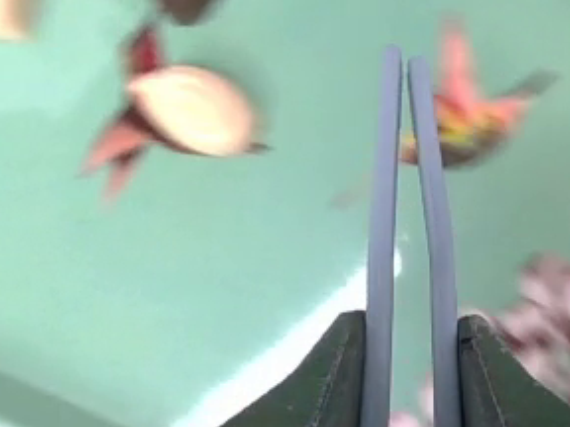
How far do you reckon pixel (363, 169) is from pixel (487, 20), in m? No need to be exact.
roughly 0.06 m

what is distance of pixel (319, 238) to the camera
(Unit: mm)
roughly 259 mm

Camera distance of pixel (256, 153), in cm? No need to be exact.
roughly 26 cm

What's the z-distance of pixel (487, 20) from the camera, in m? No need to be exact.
roughly 0.25 m

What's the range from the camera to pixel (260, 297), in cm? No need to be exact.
roughly 26 cm

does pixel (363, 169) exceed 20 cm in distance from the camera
yep

